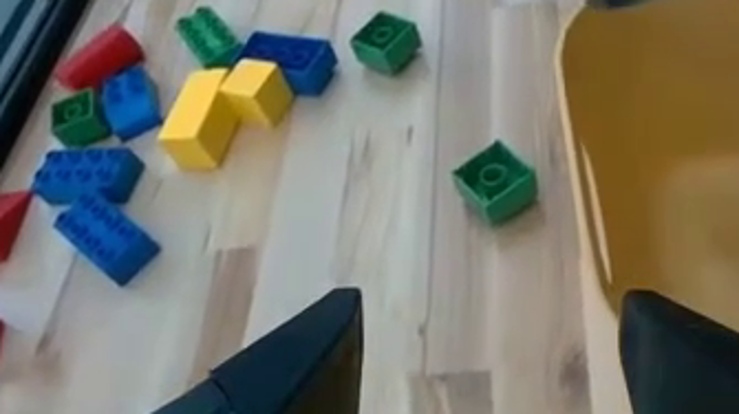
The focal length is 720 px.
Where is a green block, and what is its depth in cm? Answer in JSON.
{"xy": [495, 179], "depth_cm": 37.4}
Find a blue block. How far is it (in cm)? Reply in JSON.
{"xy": [98, 227], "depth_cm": 41.8}
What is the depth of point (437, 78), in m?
0.452
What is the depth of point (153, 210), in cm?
44.5
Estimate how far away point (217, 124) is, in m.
0.451
